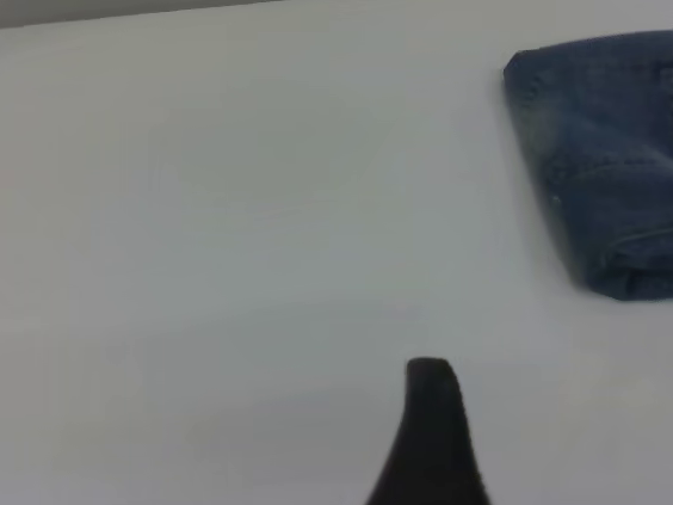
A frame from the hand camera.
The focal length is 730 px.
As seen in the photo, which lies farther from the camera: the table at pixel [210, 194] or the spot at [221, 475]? the table at pixel [210, 194]
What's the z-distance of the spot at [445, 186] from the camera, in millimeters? 570 millimeters
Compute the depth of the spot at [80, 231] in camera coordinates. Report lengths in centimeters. 54.8 centimeters
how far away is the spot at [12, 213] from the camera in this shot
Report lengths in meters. 0.560 meters
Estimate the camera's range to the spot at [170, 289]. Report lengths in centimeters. 51.7 centimeters
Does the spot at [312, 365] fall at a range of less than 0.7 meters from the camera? yes
